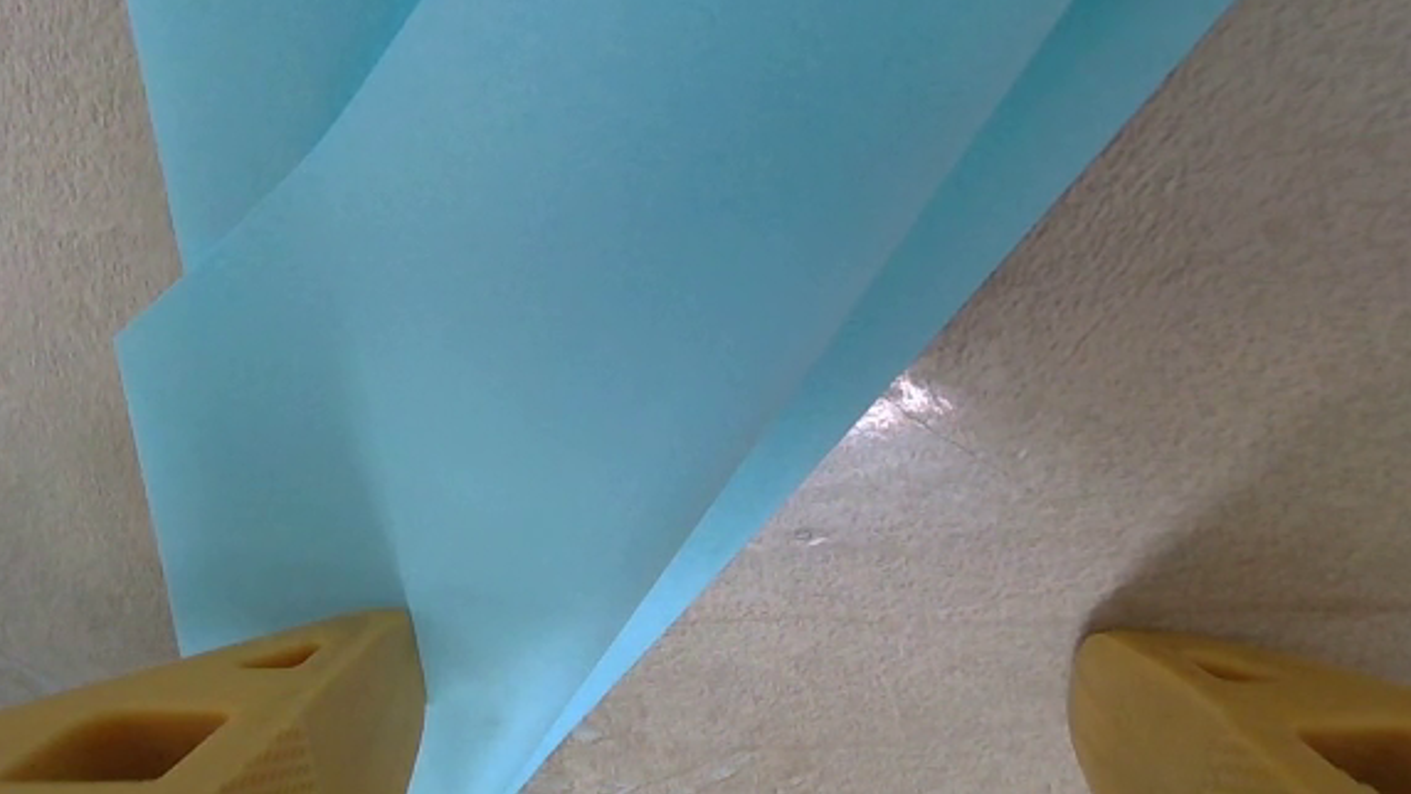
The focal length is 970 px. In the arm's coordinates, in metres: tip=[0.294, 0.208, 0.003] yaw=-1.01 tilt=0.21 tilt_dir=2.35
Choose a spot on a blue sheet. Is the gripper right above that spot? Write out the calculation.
Blue sheet: at (790, 16)
Going straight down, the gripper lands at: (766, 634)
Error right in the image ≈ 0.002 m
Error up in the image ≈ 0.061 m
Image right, in the arm's axes = (cos(yaw), sin(yaw)) = (cos(-1.01), sin(-1.01)) = (0.532, -0.847)
Image up, in the arm's axes = (-sin(yaw), cos(yaw)) = (0.847, 0.532)
Move = error right * image right + error up * image up = 0.002 * (0.532, -0.847) + 0.061 * (0.847, 0.532) = (0.053, 0.031) m
Target = tip + move = (0.294, 0.208) + (0.053, 0.031) = (0.347, 0.239) m
Distance to move = sqrt(0.053^2 + 0.031^2) = 0.061 m
Lined up (within 0.02 m)? 0.061 >= 0.02, so no
